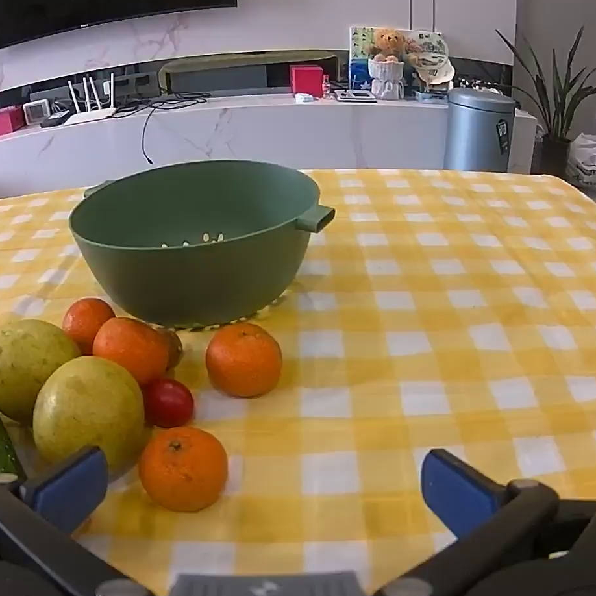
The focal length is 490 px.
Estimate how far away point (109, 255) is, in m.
0.30
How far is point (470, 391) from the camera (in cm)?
29.1
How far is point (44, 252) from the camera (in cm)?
48.9
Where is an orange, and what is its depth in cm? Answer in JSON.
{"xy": [184, 466], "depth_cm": 22.2}
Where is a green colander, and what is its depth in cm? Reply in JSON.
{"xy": [241, 252], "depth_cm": 29.9}
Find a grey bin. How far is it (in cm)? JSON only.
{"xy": [480, 126], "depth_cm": 142.3}
